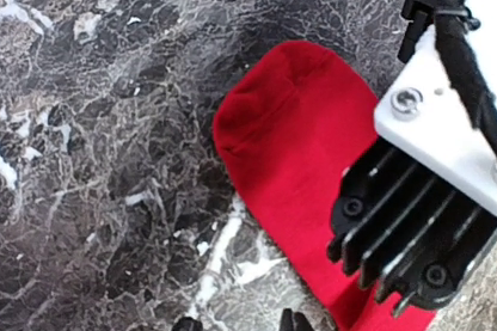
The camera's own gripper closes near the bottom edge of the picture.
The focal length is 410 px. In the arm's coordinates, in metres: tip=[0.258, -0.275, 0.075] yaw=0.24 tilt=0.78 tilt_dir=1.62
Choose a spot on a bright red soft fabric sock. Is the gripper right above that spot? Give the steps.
Bright red soft fabric sock: pixel (294, 124)
Going straight down, the gripper lands at: (210, 301)
Offset right in the image ~ 0.035 m
Offset up in the image ~ 0.072 m
Image right, in the arm's axes = (cos(yaw), sin(yaw)) = (cos(0.24), sin(0.24)) = (0.971, 0.238)
Image up, in the arm's axes = (-sin(yaw), cos(yaw)) = (-0.238, 0.971)
Move = offset right * image right + offset up * image up = 0.035 * (0.971, 0.238) + 0.072 * (-0.238, 0.971) = (0.017, 0.078) m
Goal = tip + move = (0.258, -0.275) + (0.017, 0.078) = (0.275, -0.197) m
Distance to move = sqrt(0.017**2 + 0.078**2) = 0.080 m
Lined up (within 0.02 m)? 0.080 >= 0.02, so no
